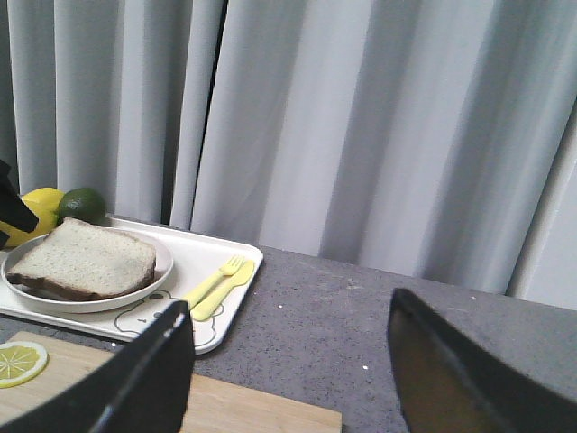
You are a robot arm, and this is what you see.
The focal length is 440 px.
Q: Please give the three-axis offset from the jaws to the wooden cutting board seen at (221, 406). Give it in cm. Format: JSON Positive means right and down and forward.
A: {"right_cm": -6.1, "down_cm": 22.8, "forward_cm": 20.5}
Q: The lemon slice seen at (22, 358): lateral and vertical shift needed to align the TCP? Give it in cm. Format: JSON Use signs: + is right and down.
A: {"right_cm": -24.2, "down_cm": 20.0}
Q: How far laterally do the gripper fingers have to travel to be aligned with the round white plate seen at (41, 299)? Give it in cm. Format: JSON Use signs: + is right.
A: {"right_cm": -26.2}
